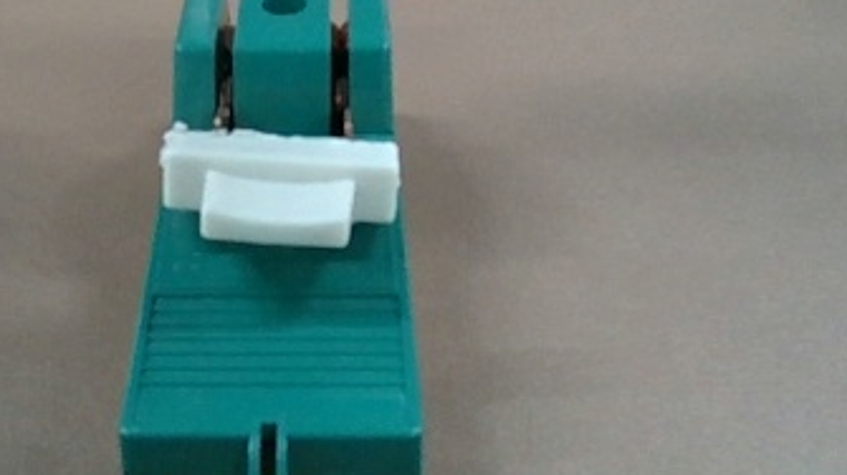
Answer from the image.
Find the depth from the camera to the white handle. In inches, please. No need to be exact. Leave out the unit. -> 6
